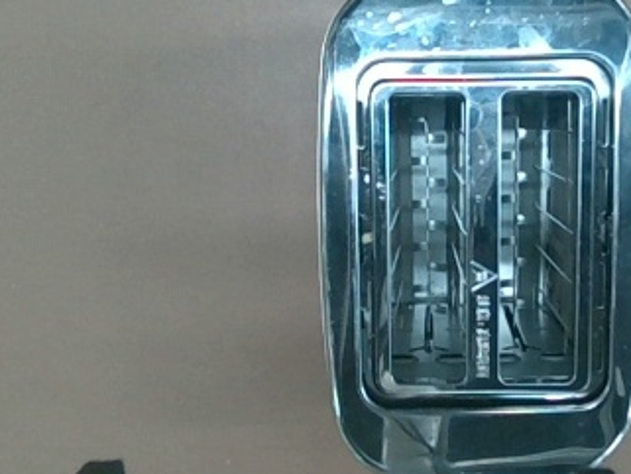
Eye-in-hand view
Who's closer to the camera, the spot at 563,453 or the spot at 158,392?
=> The spot at 563,453.
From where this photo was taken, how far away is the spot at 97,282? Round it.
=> About 23 in.
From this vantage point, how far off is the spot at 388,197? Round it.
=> About 14 in.
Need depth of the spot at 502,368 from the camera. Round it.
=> About 15 in.
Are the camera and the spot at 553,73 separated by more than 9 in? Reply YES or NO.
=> YES.
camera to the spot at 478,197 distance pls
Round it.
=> About 14 in.
